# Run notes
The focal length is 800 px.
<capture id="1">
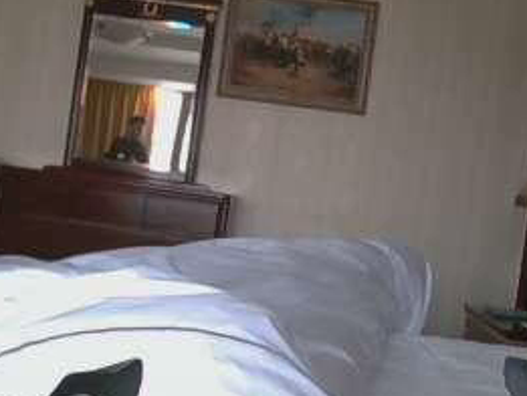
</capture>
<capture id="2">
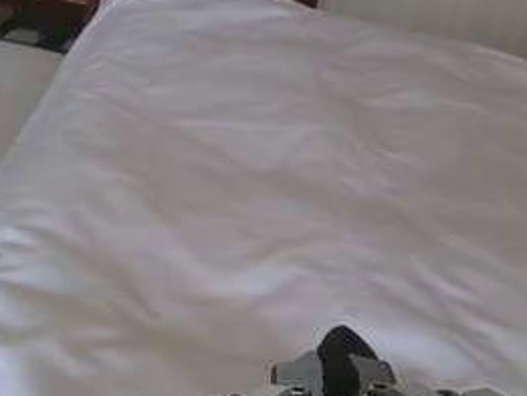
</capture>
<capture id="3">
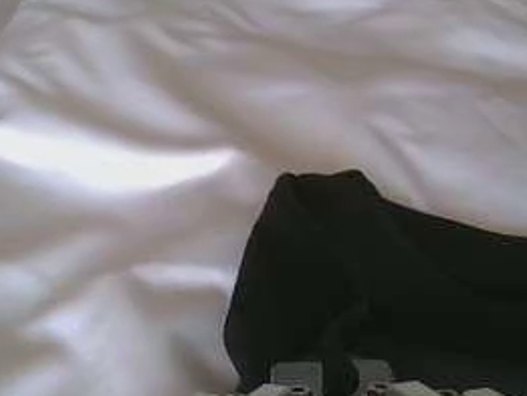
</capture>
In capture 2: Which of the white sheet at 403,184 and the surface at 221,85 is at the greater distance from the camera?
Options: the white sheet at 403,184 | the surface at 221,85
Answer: the surface at 221,85
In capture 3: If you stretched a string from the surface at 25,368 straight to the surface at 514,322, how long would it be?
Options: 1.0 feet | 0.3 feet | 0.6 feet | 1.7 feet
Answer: 0.6 feet
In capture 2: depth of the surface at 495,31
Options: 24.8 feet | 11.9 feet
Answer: 11.9 feet
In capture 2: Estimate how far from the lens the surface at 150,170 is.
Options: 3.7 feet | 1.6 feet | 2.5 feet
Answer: 2.5 feet
